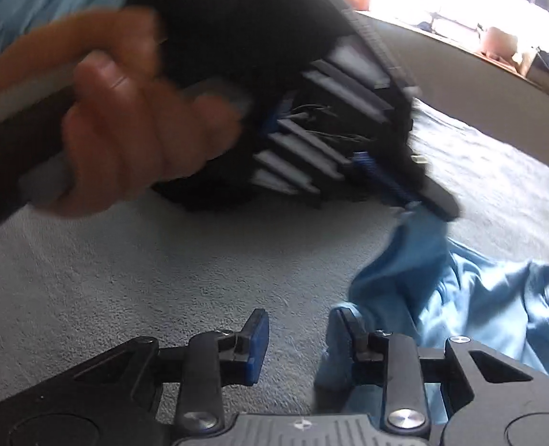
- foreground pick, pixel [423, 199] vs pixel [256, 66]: pixel [256, 66]
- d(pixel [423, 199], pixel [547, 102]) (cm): 131.9
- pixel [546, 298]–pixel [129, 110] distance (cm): 32.6
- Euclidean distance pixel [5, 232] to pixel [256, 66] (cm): 23.7
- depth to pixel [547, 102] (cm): 98.6
